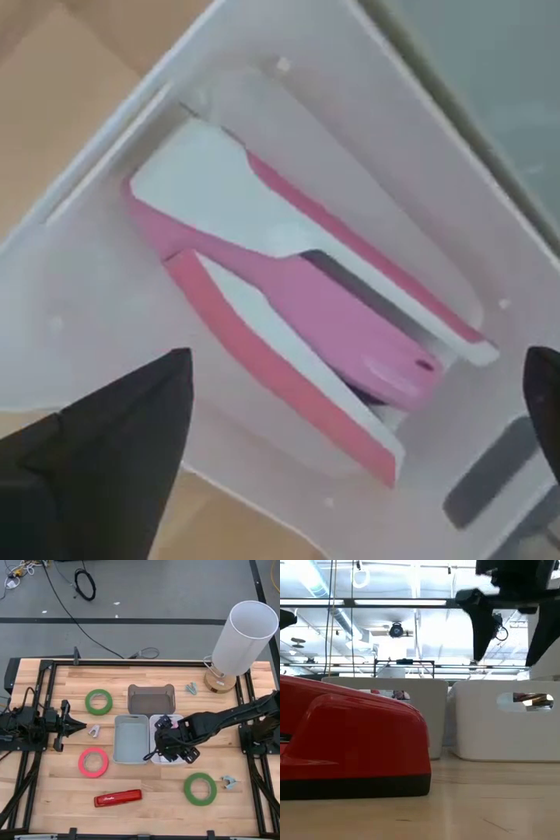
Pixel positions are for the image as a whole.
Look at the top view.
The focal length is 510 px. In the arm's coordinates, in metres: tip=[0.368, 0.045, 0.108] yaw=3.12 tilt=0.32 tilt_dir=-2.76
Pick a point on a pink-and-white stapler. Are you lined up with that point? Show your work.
Pink-and-white stapler: pixel (307, 311)
Where the gripper would land: (280, 284)
Gap right in the image ≈ 0.011 m
Gap up in the image ≈ -0.012 m
Image right, in the arm's axes = (cos(yaw), sin(yaw)) = (cos(3.12), sin(3.12)) = (-1.000, 0.022)
Image up, in the arm's axes = (-sin(yaw), cos(yaw)) = (-0.022, -1.000)
Move = gap right · image right + gap up · image up = 0.011 · (-1.000, 0.022) + (-0.012) · (-0.022, -1.000) = (-0.011, 0.012) m
Goal = tip + move = (0.368, 0.045) + (-0.011, 0.012) = (0.357, 0.057) m
Distance to move = √((-0.011)² + 0.012²) = 0.016 m
Lined up (within 0.02 m)? 0.016 < 0.02, so yes
